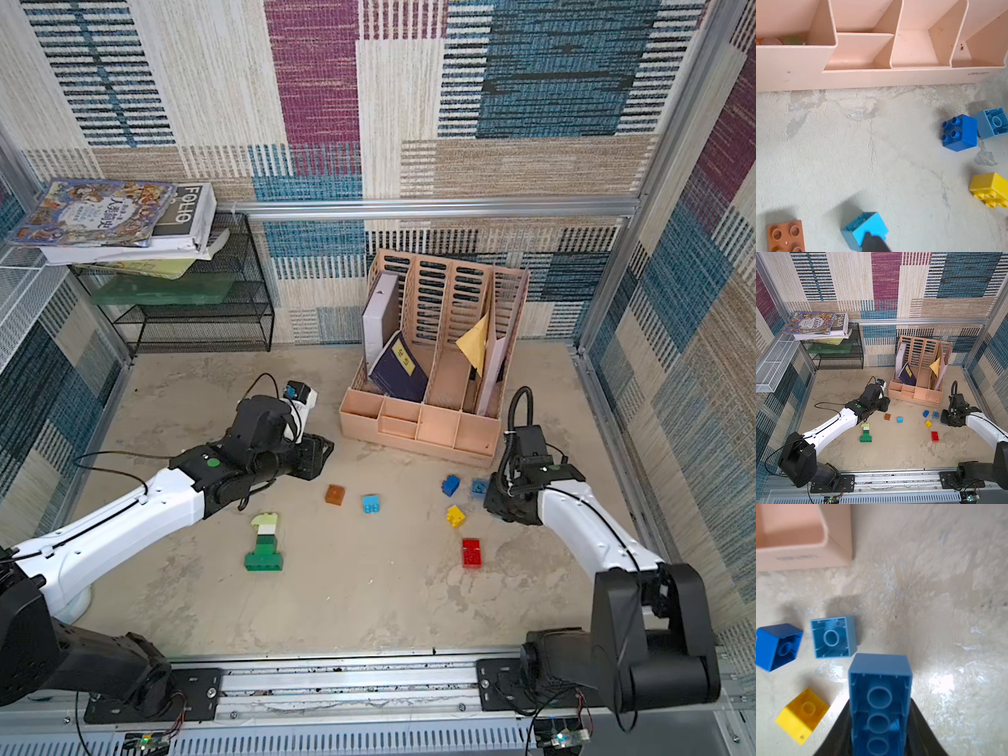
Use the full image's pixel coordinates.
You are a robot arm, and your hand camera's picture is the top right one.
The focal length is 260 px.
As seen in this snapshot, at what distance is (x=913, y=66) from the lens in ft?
1.07

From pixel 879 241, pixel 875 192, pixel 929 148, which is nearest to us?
pixel 879 241

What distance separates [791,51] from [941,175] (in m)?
0.23

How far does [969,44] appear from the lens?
40.6 centimetres

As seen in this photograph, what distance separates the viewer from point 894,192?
0.30 m

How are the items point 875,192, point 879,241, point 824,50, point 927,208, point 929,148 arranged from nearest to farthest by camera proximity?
1. point 879,241
2. point 824,50
3. point 875,192
4. point 927,208
5. point 929,148

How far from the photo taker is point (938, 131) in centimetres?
35.7

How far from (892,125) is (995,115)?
0.469 ft

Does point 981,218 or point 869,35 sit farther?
point 981,218

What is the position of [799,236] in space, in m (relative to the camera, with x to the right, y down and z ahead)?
(-0.074, 0.091, 0.228)

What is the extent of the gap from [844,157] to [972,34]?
24.2 centimetres

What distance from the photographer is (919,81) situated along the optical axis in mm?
341

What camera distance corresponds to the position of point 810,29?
26.5 cm

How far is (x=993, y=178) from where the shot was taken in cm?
33.5

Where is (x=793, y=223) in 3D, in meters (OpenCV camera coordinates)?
(-0.079, 0.082, 0.230)

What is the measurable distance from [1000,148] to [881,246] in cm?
33.5

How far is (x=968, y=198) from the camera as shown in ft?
1.14

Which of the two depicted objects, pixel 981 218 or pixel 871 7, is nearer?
pixel 871 7

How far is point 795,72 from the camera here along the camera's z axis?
0.768ft

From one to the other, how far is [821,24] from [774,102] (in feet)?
0.31

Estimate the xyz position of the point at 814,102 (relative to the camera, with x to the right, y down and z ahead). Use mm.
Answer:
(-77, -25, 288)

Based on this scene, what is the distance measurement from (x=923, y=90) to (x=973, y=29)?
0.10 m
